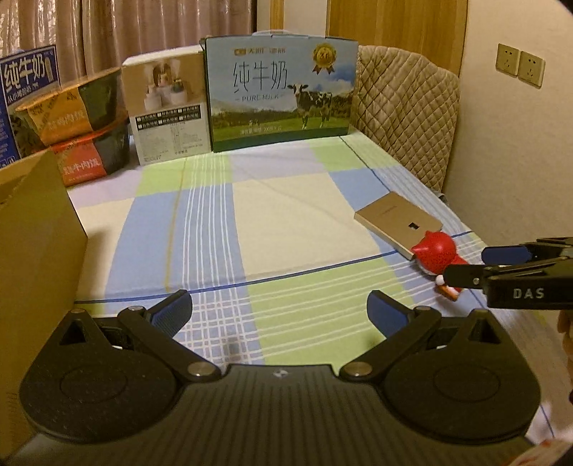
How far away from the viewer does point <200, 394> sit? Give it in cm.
5.0
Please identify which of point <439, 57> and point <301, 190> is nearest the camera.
point <301, 190>
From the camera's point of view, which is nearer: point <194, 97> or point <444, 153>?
point <194, 97>
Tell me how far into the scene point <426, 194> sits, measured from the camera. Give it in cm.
36.1
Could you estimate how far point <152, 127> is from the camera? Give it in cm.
37.6
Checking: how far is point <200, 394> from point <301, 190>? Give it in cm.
32.0
